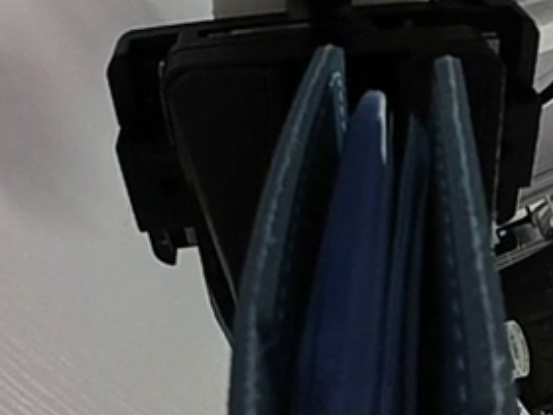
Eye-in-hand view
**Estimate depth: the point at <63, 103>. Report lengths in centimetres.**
36.6 centimetres

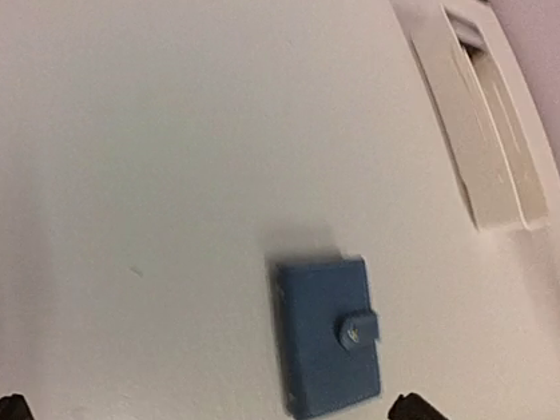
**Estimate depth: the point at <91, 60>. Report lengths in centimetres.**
25.3 centimetres

